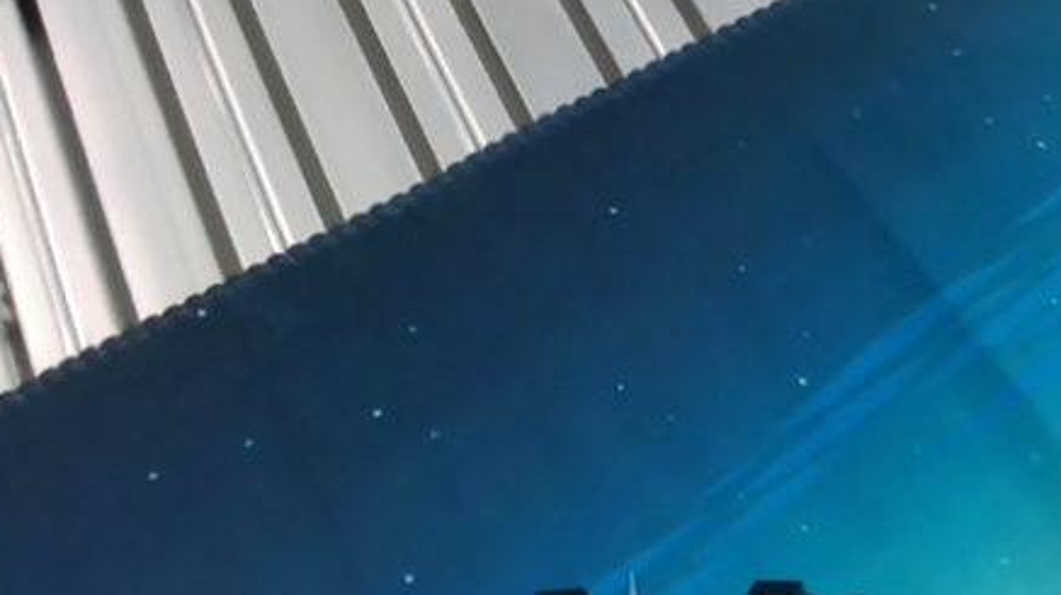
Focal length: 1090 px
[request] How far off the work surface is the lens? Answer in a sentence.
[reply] The lens's height over the work surface is 367 mm.
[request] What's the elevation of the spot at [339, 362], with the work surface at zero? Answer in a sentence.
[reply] Measured up from the work surface, the spot at [339, 362] is at 0 mm.
